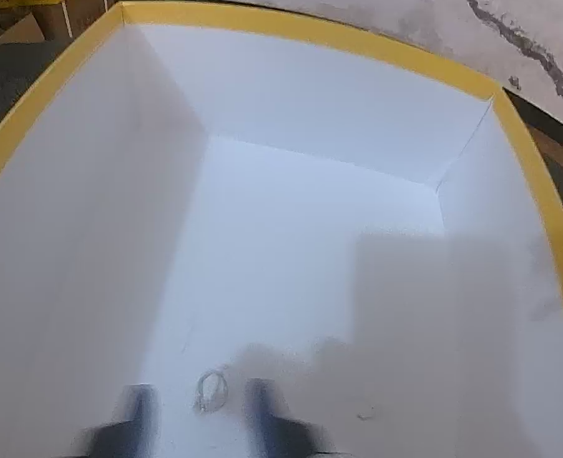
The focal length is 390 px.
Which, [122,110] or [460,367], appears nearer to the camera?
[460,367]

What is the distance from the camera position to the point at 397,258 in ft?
0.791

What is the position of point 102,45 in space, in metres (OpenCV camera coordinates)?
(-0.091, -0.106, 0.179)

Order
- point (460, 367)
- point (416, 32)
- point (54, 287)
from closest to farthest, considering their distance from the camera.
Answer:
1. point (54, 287)
2. point (460, 367)
3. point (416, 32)

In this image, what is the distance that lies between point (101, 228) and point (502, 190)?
240mm

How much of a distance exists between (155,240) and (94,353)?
7.5 cm

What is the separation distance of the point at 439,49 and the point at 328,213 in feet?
4.813

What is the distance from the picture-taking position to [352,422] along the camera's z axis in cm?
17.4

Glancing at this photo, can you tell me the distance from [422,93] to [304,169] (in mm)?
100

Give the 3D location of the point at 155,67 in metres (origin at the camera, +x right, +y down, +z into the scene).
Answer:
(-0.075, -0.109, 0.226)

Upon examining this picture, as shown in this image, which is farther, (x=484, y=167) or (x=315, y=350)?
(x=484, y=167)

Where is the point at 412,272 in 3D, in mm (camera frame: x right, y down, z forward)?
(86, 25, 237)

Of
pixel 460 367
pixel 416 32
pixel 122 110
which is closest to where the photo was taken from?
pixel 460 367

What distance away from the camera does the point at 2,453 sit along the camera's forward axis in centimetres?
12.0

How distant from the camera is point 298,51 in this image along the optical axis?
0.702 ft

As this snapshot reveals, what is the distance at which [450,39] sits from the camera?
130.3 cm

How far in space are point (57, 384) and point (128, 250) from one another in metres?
0.086

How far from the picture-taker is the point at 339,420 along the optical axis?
174 mm

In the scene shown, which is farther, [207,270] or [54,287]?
[207,270]

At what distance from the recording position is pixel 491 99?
21.2 cm

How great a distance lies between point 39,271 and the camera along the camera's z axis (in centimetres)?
15.5

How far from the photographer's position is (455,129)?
0.238 m

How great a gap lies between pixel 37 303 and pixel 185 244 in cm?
9.1
